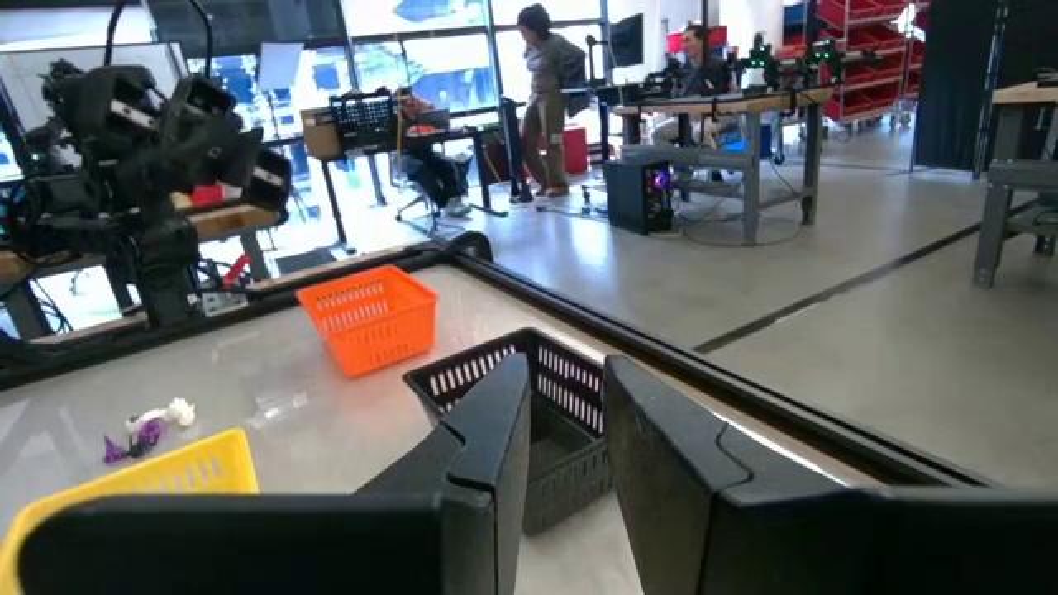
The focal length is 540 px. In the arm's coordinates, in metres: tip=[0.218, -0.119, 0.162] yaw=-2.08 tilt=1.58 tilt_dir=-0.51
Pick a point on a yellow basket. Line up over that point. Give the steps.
Yellow basket: at (207, 468)
Where the gripper would land: below the image
Gap right in the image ≈ -0.222 m
Gap up in the image ≈ 0.175 m
Image right, in the arm's axes = (cos(yaw), sin(yaw)) = (cos(-2.08), sin(-2.08)) = (-0.487, -0.873)
Image up, in the arm's axes = (-sin(yaw), cos(yaw)) = (0.873, -0.487)
Move = gap right × image right + gap up × image up = -0.222 × (-0.487, -0.873) + 0.175 × (0.873, -0.487) = (0.261, 0.109) m
New position = tip + move = (0.218, -0.119) + (0.261, 0.109) = (0.479, -0.010) m
Length of the move = √(0.261² + 0.109²) = 0.283 m
Lined up before the move (within 0.02 m)? 0.283 ≥ 0.02, so no
